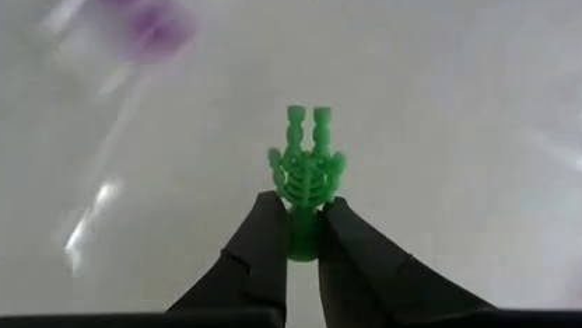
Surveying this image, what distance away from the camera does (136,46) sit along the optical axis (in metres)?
0.163

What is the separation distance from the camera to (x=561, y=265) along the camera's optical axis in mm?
207

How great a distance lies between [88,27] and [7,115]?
0.041 metres

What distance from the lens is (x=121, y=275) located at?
0.494 feet

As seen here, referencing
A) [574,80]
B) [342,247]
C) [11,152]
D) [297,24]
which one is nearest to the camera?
[342,247]

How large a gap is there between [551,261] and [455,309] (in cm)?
17.4

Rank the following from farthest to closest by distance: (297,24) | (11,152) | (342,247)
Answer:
(297,24) → (11,152) → (342,247)

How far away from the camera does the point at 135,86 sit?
16.1 centimetres

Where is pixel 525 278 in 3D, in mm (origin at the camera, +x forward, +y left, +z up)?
(200, -100, -49)

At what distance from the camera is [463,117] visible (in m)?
0.204

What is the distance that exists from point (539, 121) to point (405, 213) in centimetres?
8.6

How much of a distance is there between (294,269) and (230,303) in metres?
0.111

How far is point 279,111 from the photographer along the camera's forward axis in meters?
0.177

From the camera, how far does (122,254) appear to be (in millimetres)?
152

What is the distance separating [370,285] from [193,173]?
0.350 ft

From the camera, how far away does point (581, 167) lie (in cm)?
22.1

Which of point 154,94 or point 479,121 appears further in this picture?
point 479,121

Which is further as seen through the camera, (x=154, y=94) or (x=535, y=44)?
(x=535, y=44)

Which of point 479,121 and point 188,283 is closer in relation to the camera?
point 188,283

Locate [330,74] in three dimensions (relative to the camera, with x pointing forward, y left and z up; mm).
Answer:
(187, -16, 36)

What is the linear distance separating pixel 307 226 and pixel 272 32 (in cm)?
10.5

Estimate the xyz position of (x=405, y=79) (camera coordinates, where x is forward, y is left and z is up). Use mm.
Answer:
(198, -49, 37)

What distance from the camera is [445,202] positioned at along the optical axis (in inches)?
7.63
